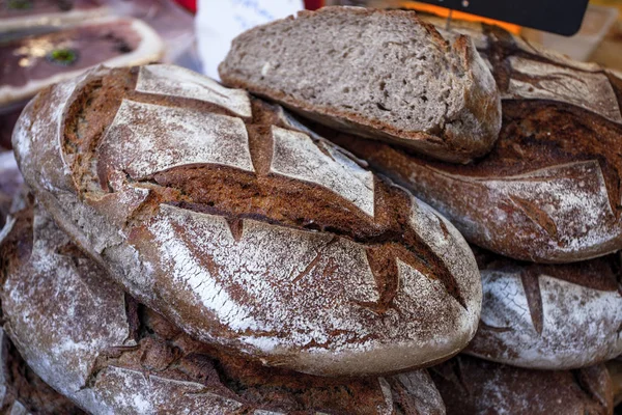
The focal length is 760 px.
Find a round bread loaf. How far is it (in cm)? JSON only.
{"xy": [246, 223], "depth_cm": 47.0}
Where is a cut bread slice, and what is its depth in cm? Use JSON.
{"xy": [374, 78], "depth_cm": 56.2}
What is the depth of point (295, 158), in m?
0.515
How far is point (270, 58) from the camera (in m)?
0.609
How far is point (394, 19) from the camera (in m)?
0.547
